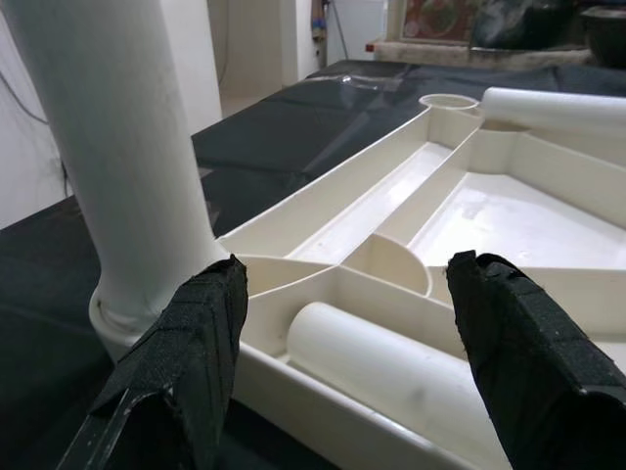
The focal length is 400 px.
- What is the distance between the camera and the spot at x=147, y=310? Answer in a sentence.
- The camera is 0.152 m from the spot at x=147, y=310.
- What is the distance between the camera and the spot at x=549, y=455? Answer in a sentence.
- The camera is 0.063 m from the spot at x=549, y=455.
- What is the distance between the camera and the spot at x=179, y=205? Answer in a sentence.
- The camera is 0.136 m from the spot at x=179, y=205.
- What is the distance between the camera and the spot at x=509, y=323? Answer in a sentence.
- The camera is 0.073 m from the spot at x=509, y=323.
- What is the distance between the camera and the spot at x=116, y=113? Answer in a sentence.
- The camera is 0.115 m from the spot at x=116, y=113.
